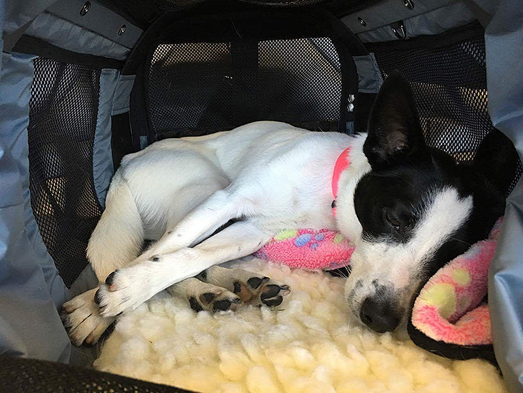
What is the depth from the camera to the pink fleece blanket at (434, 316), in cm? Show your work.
Edge pixels: (256, 256), (490, 265)
Physical size parallel to the image plane ≈ 19.5 cm
Size in the image = √((490 - 256)² + (265 - 256)²) = 234 px
Focal length ≈ 500 px
Distance = focal length · physical size / size in the image = 500 · 19.5 / 234 = 41.7 cm
